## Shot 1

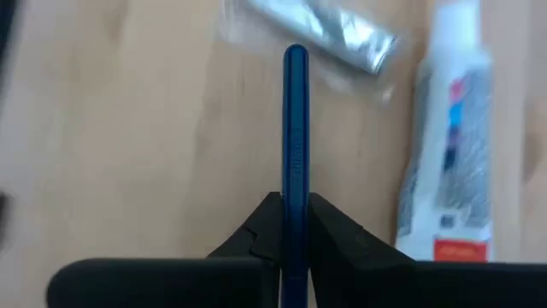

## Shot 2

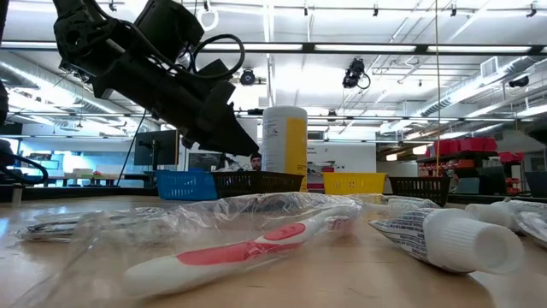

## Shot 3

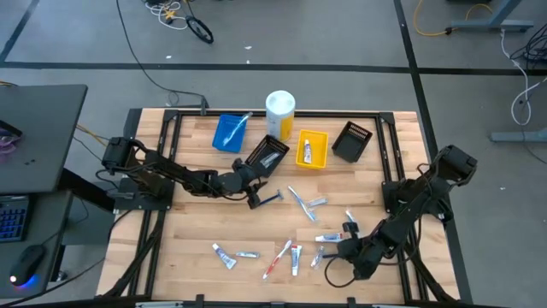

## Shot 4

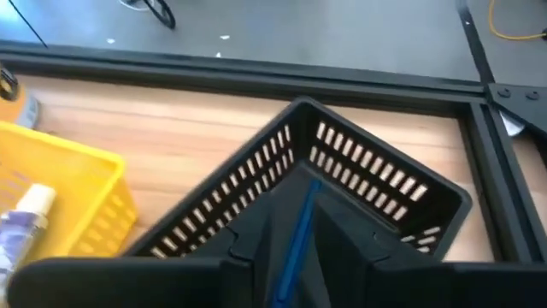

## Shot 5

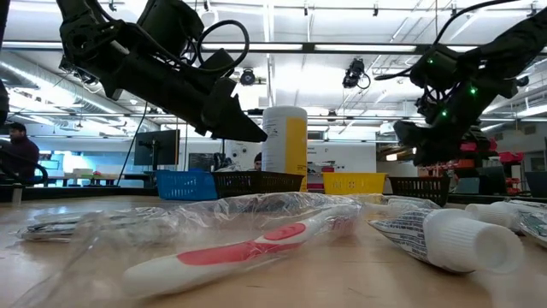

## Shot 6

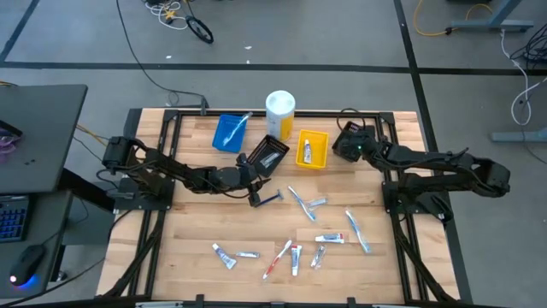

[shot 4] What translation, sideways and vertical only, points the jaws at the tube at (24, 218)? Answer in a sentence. Move 6.7 inches left and 1.7 inches down.
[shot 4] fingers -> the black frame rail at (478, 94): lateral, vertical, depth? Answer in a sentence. The fingertips need to go 6.3 inches right, 0.9 inches up and 5.3 inches forward.
